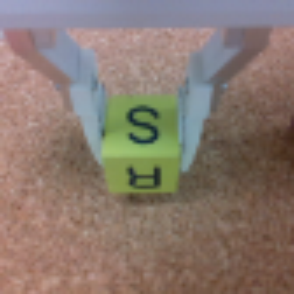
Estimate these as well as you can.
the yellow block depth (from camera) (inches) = 6.6
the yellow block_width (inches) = 1.3
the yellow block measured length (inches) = 1.9
